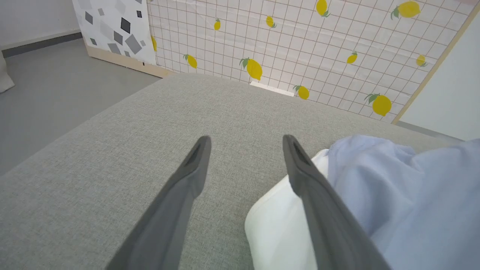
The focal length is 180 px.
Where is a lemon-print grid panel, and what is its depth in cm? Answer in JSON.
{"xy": [319, 44], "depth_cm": 74.7}
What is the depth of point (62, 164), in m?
0.198
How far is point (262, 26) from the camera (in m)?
0.775
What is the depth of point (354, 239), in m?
0.053
